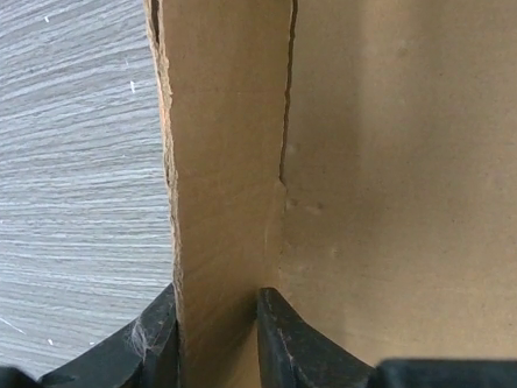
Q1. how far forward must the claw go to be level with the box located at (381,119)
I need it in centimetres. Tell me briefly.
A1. 2.9 centimetres from the fingertips.

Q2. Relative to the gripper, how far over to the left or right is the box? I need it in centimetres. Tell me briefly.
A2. 4.8 centimetres to the right, more or less.

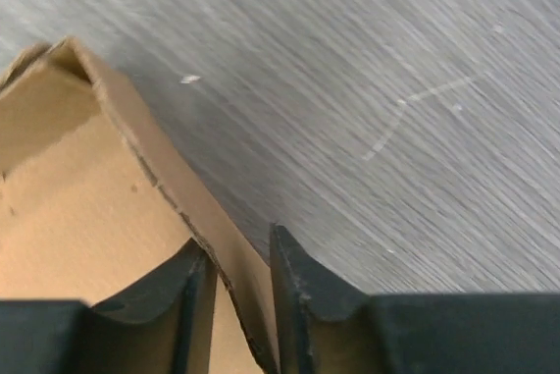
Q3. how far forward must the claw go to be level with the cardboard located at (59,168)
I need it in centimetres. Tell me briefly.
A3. 2.1 centimetres from the fingertips.

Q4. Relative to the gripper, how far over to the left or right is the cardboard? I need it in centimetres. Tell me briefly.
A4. 7.3 centimetres to the left, more or less.

